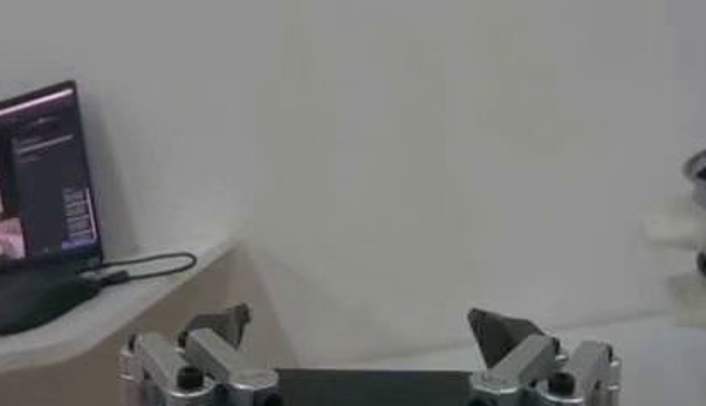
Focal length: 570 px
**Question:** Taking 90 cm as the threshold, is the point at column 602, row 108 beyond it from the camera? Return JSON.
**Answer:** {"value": false}

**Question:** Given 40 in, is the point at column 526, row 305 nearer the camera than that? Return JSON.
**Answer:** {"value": true}

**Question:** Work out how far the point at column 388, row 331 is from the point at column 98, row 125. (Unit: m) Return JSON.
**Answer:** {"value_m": 0.500}

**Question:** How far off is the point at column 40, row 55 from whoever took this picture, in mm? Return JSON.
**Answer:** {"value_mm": 800}

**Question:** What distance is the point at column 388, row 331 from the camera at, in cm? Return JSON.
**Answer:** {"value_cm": 75.2}

